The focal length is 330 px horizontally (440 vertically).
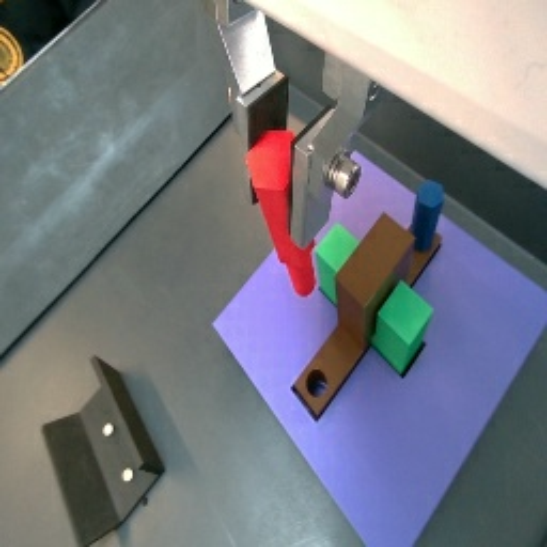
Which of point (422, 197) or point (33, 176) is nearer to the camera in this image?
point (422, 197)

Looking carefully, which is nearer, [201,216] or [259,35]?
[259,35]

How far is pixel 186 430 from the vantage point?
376 mm

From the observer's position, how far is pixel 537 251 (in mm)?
357

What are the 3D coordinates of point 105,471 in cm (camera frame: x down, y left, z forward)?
(16.7, 18.2, 37.2)

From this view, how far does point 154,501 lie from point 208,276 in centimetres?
20.6

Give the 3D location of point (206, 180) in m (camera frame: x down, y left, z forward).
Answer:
(-0.107, 0.094, 0.512)

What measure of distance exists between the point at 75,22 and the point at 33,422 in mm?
420

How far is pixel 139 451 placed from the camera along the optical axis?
334 mm

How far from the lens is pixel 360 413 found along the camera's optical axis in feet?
0.96

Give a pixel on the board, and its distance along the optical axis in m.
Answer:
(460,364), 0.290 m

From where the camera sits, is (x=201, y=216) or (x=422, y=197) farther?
(x=201, y=216)

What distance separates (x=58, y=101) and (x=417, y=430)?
0.55 m

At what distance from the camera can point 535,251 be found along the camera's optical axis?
1.178 feet

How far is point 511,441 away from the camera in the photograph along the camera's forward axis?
0.31m

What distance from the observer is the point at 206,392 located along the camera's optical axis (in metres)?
0.39

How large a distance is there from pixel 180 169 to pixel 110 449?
319 millimetres

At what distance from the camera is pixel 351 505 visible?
10.56 inches
